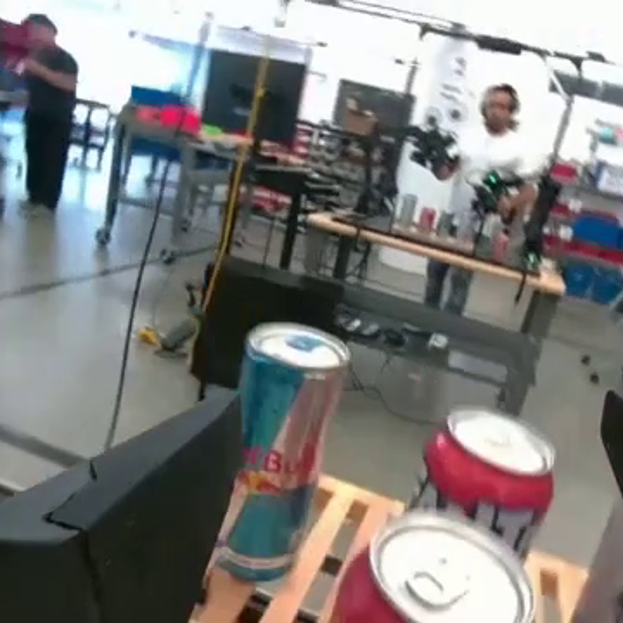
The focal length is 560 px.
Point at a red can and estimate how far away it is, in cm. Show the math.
Location: (487, 481)
Opposite edges: (426, 446), (550, 502)
Size in pixels = √((550 − 426)² + (502 − 446)²) = 136 px
Real size ≈ 6.3 cm
Distance = focal length × real size / size in pixels = 560 × 6.3 / 136 = 25.9 cm
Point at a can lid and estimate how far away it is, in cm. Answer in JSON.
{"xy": [452, 578], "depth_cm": 17.3}
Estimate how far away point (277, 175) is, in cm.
312.1
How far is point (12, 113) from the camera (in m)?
4.171
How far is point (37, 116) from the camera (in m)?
3.956
